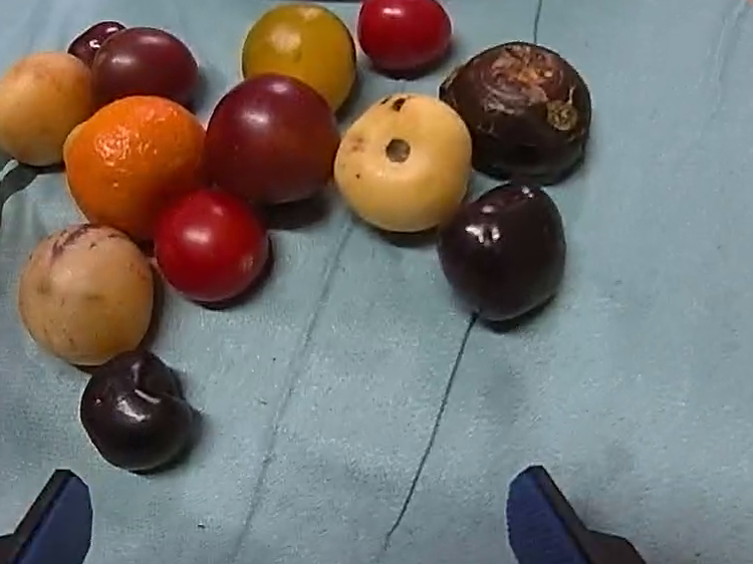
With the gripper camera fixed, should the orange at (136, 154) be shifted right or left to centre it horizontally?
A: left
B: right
B: right
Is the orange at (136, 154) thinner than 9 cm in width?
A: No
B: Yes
B: Yes
